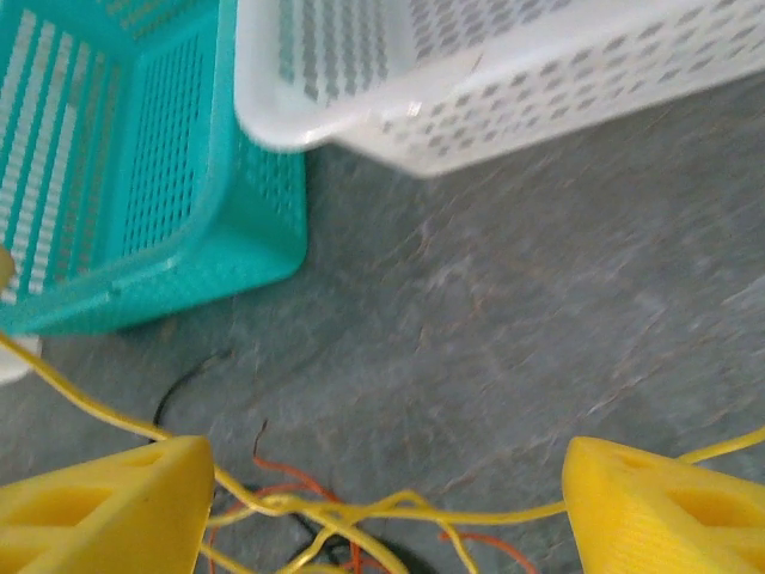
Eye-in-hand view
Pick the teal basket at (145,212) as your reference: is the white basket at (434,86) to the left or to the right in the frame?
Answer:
Right.
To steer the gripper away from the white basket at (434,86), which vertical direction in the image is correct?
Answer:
Down.
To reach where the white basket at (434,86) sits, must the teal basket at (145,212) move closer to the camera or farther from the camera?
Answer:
Closer.
